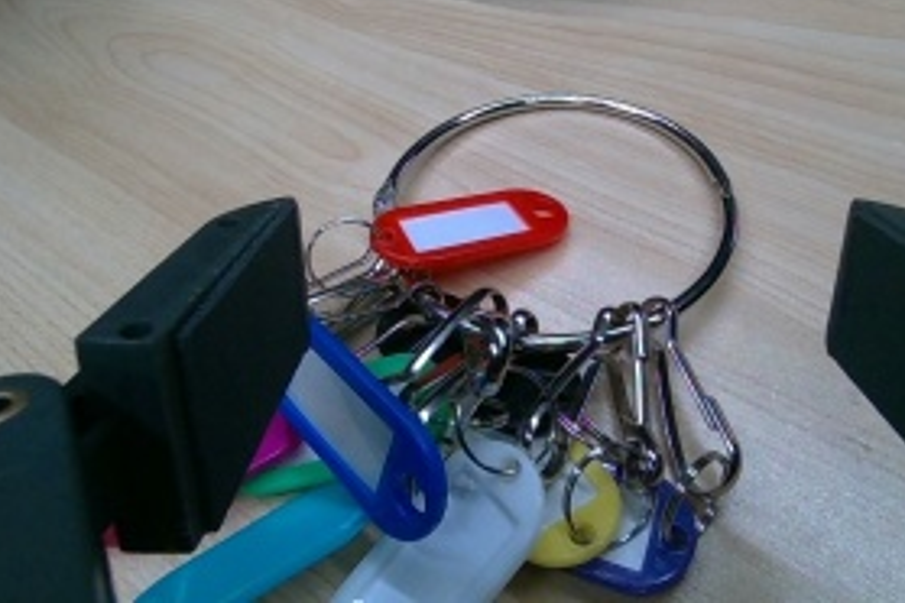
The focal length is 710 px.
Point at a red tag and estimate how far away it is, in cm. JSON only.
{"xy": [449, 235], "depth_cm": 15.7}
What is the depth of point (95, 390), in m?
0.065
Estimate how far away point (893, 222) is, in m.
0.088
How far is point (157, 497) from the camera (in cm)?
6.8
